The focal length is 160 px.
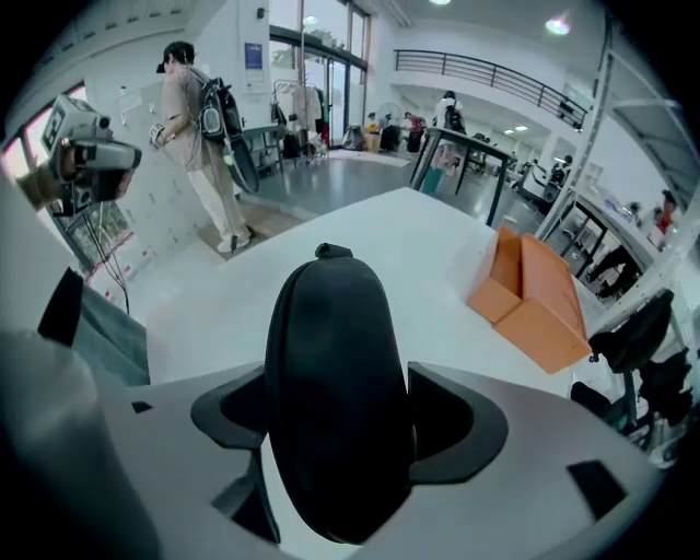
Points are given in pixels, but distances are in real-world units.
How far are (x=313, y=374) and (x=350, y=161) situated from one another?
133.58 inches

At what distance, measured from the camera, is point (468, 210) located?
1612mm

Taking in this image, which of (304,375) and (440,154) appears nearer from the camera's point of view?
(304,375)

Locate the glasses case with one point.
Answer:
[337,394]

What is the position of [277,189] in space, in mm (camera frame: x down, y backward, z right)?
(-1153, -1844, -893)

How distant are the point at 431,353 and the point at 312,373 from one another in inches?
6.59

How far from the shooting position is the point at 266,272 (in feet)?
0.870

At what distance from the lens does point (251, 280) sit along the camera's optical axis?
0.253 m

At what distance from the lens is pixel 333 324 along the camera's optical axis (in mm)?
91

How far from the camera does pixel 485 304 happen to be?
205 millimetres

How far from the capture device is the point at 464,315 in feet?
0.718

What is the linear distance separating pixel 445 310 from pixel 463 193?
8.941 feet

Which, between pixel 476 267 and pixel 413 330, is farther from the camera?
pixel 476 267

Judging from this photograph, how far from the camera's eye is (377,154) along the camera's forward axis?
3085 mm

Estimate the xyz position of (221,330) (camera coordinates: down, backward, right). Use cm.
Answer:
(7.1, -19.5, -17.8)

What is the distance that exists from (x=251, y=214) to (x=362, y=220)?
1751mm

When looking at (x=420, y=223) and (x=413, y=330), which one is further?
(x=420, y=223)

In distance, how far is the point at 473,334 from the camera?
0.198 metres
